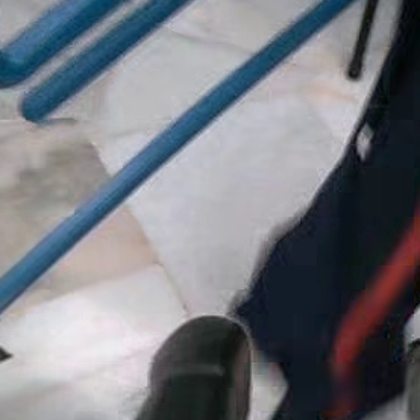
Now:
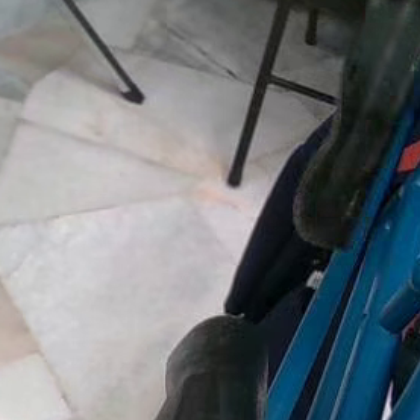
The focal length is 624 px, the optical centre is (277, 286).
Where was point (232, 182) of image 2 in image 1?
[352, 74]
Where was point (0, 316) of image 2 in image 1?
[121, 227]
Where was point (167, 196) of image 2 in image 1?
[281, 94]
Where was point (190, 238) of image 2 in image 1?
[307, 139]
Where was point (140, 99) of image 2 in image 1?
out of view
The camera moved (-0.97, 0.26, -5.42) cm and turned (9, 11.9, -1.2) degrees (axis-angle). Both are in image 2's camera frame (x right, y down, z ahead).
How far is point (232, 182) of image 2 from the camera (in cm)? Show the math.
Same point in image 1: (352, 74)
Lens distortion: small
With the camera's turn undone = (352, 74) rotated by (-9, -11.9, 1.2) degrees = (224, 180)
Shift in x = 224 - 232 = -8 px, too small to triangulate
Depth by eye ~ 110.3 cm
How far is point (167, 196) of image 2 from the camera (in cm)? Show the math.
Same point in image 1: (281, 94)
Lens distortion: small
With the camera's turn undone = (281, 94) rotated by (-9, -11.9, 1.2) degrees = (155, 194)
Shift in x = 155 - 167 = -12 px
Pixels from centre = 155 - 277 = -122 px
Depth = (focal length * move right - pixels from centre * move ahead) / shift = (624 * (-0.97) - (-122) * (-5.42)) / (-12) = (-605.28 - 661.24) / (-12) = -1266.52 / (-12) = 105.5 cm
